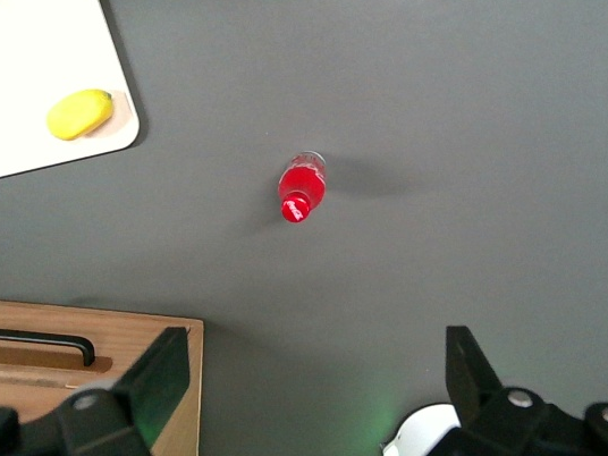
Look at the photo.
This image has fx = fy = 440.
Distance the end effector must still advance to come level with the bottle? Report lengths in mm. Tell me briefly. -> About 323 mm, forward only.
Check the wrist cam and decide if the hand goes up or down to aim at the bottle. Answer in a sentence. -> Move the hand up.
Which way is the bottle from the fingertips, left or right, and how far? Report lengths in mm. Answer in a sentence. -> It comes to 31 mm to the left.
